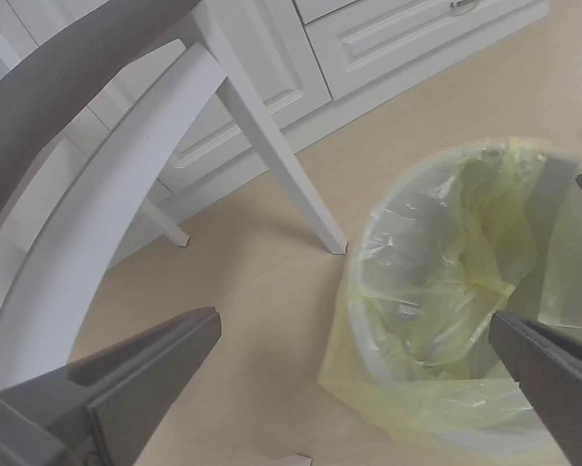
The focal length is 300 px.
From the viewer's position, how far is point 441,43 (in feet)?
1.789

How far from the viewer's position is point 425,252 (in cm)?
22.5

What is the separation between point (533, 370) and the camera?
0.204 feet

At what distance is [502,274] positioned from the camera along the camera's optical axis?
236 millimetres

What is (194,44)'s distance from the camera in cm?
20.5

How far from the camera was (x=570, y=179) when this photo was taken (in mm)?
177

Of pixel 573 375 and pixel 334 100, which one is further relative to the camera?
pixel 334 100

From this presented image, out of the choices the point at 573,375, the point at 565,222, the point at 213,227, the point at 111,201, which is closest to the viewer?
the point at 573,375

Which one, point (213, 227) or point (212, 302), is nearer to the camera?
point (212, 302)

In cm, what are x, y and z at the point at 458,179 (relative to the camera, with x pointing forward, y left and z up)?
(22.1, -13.9, 4.1)

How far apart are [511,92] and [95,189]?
735mm

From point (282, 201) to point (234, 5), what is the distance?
381mm

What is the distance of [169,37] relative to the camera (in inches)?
8.25

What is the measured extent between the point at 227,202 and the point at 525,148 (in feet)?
1.983

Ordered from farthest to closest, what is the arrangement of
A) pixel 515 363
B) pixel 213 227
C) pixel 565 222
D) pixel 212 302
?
pixel 213 227 > pixel 212 302 > pixel 565 222 > pixel 515 363

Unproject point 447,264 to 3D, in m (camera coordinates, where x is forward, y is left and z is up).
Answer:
(0.233, -0.130, -0.031)

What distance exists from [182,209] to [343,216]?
1.241ft

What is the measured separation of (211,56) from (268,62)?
0.321m

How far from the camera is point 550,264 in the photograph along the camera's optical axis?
8.42 inches

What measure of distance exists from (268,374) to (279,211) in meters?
0.304

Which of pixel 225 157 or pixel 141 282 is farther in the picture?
pixel 141 282

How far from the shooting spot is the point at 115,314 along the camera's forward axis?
667 millimetres

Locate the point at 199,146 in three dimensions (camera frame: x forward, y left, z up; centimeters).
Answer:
(58.3, 18.7, 16.6)
